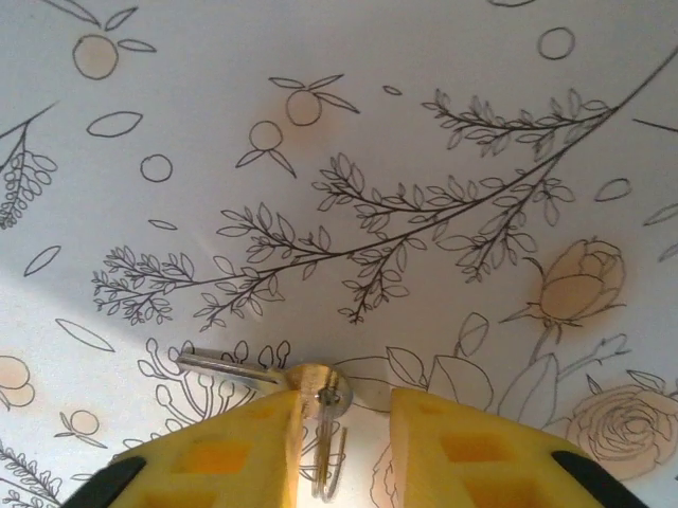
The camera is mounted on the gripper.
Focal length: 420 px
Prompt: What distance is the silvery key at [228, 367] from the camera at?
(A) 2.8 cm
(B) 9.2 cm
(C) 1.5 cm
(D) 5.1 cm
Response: (B) 9.2 cm

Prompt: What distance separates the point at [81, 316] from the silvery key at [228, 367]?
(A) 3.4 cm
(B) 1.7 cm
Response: (A) 3.4 cm

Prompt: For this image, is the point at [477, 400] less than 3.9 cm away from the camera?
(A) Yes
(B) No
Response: (B) No

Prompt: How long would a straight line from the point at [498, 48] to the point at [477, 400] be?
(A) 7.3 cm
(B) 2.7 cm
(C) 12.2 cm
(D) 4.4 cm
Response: (A) 7.3 cm

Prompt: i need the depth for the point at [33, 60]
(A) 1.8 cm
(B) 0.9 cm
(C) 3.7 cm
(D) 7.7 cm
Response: (D) 7.7 cm

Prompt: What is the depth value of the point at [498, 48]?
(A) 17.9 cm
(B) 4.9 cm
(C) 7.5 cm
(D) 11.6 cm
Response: (C) 7.5 cm

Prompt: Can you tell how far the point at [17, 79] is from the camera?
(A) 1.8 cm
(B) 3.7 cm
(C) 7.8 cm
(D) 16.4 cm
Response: (C) 7.8 cm

